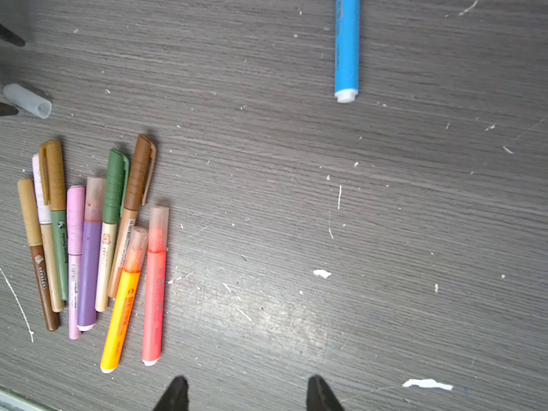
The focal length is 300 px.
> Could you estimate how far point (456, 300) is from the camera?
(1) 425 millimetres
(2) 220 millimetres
(2) 220 millimetres
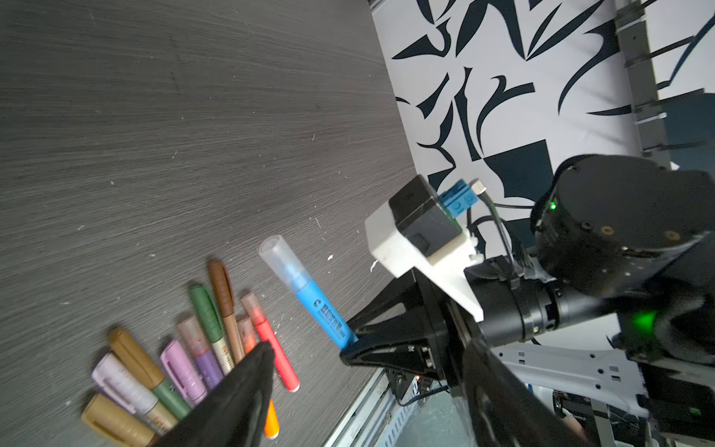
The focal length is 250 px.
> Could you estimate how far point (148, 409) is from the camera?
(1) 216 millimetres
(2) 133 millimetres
(1) 216 millimetres
